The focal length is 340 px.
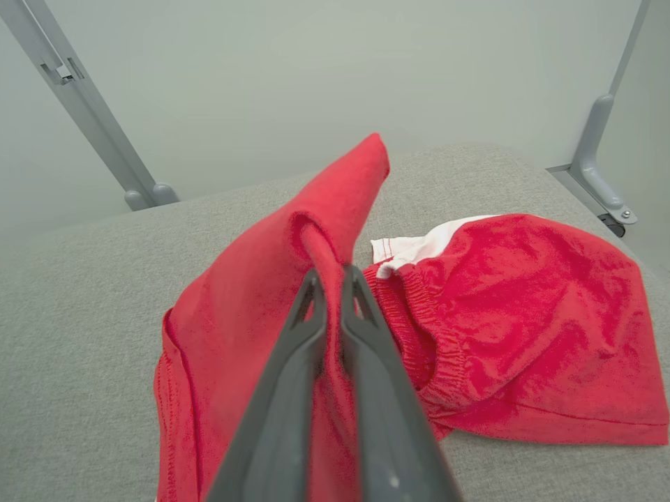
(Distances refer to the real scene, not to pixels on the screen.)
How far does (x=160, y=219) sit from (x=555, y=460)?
44.3cm

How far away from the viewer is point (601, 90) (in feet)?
2.31

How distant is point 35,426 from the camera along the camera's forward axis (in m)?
0.25

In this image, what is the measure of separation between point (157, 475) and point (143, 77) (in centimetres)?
62.2

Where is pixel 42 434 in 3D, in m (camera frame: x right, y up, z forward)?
(-0.219, -0.138, 0.241)

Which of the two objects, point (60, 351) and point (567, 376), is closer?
point (567, 376)

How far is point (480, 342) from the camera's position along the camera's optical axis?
21.0cm

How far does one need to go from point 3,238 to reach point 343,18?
2.979ft

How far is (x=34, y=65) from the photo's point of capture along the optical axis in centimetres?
54.2

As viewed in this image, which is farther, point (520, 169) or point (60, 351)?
point (520, 169)

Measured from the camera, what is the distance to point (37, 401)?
259mm

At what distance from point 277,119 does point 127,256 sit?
0.41 meters

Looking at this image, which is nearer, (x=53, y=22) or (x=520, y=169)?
(x=520, y=169)

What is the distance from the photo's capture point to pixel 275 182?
45.1cm

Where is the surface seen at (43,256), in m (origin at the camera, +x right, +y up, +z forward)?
(-0.360, -0.007, 0.402)

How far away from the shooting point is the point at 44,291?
35.0 centimetres

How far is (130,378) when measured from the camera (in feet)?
0.86

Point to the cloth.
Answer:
(252,300)
